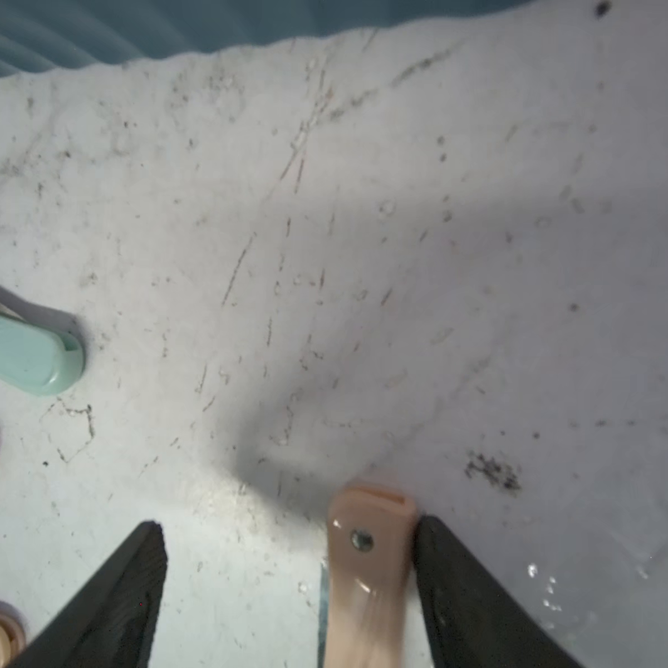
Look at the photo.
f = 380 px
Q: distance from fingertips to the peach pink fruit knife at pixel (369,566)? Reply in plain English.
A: Distance is 2.1 centimetres.
